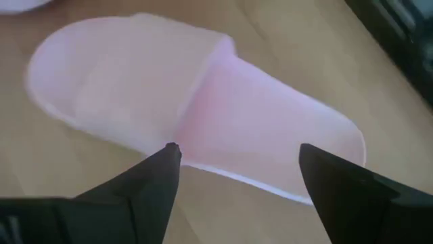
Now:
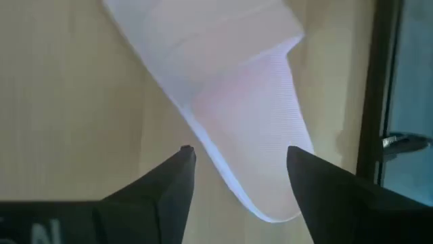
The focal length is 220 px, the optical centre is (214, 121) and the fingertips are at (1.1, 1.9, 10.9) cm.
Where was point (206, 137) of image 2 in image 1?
[221, 170]
